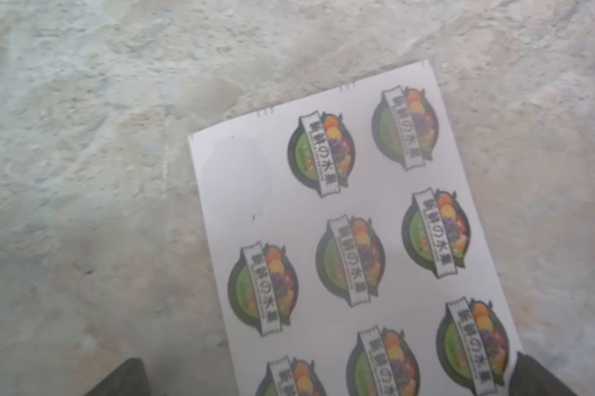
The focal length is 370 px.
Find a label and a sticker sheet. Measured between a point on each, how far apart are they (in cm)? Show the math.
Label: pixel (460, 312), depth ≈ 9.8 cm
Sticker sheet: pixel (371, 330), depth ≈ 9.7 cm
Gap across the image ≈ 2.4 cm
Depth gap = 9.8 - 9.7 = 0.1 cm
Straight-line distance = √(gap across the image² + depth gap²) = √(2.4² + 0.1²) = 2.4 cm
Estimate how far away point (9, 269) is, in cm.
10.4
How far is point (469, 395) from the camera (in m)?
0.093
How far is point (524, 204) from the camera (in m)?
0.103
